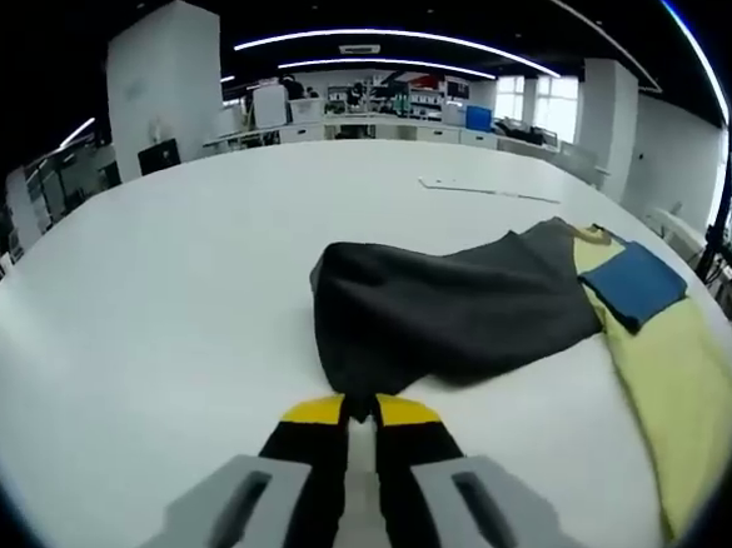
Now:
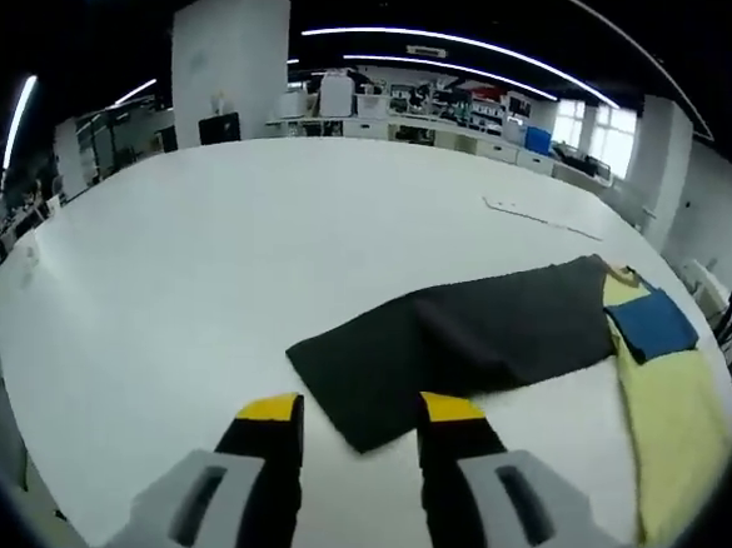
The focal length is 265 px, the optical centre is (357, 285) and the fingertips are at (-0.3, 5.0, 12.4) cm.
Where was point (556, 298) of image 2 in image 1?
[522, 271]
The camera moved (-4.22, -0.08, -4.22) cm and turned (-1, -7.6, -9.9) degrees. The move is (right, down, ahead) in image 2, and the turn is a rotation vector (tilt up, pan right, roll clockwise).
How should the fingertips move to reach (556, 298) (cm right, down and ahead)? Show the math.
In image 1: (522, 271)
Lens distortion: too large to triangulate
Depth by eye ≈ 22.7 cm
Right of the camera ≈ 21.5 cm
Down from the camera ≈ 1.5 cm
From the fingertips = (right, down, depth) - fingertips = (21.5, 1.5, 22.7) - (-0.3, 5.0, 12.4) = (21.8, -3.5, 10.3) cm
If I closed now, would that point be between the fingertips? no
